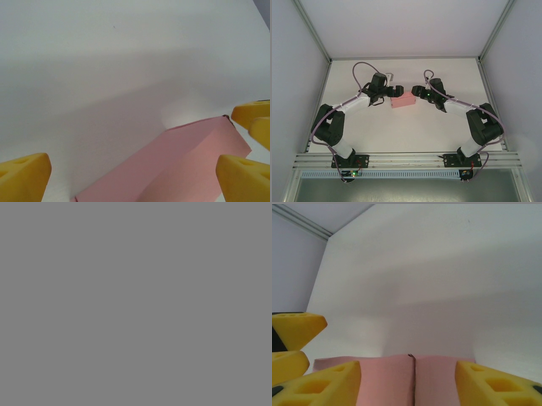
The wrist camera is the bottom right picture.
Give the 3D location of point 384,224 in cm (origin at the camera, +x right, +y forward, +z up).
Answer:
(-5.4, 38.3, 18.9)

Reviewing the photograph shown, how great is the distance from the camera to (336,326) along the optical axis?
0.41 m

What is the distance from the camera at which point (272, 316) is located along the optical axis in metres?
0.20

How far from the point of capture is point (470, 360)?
0.568 ft

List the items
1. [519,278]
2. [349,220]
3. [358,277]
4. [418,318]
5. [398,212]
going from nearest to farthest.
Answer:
[519,278]
[418,318]
[398,212]
[358,277]
[349,220]

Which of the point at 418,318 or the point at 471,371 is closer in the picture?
the point at 471,371

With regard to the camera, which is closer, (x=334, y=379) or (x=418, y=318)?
(x=334, y=379)

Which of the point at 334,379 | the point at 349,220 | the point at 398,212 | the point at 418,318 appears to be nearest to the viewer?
the point at 334,379

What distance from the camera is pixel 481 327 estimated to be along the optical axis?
6.88 inches

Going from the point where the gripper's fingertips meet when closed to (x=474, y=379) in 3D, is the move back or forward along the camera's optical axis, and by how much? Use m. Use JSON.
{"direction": "back", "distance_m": 0.024}

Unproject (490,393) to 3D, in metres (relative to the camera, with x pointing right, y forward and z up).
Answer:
(0.031, 0.060, -0.033)

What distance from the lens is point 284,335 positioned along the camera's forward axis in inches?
8.12

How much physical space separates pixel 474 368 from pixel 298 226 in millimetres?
792

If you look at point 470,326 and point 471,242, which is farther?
point 471,242

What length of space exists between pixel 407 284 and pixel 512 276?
0.15 meters

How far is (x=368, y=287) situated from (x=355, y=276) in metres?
0.08

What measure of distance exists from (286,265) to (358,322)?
1.559 ft

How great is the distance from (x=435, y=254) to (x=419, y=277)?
4.1 centimetres

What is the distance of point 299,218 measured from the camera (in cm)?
62.3

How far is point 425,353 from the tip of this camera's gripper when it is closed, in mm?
123

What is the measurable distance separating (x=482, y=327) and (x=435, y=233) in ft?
0.55

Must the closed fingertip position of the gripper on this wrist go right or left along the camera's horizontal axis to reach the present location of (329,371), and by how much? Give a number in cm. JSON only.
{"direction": "left", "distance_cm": 3.8}

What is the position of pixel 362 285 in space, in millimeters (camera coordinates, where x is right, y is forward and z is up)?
(-102, 373, 44)

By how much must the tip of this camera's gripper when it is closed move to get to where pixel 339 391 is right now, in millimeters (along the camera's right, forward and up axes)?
(-28, -28, 0)

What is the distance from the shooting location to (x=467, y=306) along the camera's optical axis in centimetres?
19.2

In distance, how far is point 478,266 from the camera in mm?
196

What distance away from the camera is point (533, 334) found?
0.14 m
